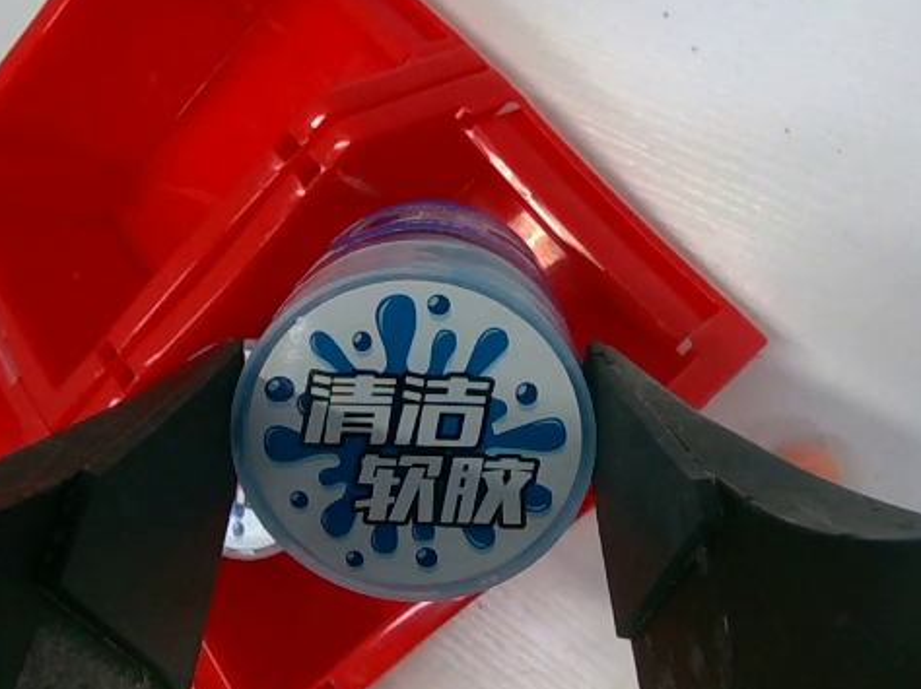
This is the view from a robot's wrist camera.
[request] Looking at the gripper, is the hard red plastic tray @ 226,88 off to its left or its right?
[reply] left
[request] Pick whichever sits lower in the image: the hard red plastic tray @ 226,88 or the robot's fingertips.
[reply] the robot's fingertips
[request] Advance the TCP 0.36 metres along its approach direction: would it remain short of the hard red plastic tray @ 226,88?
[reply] no
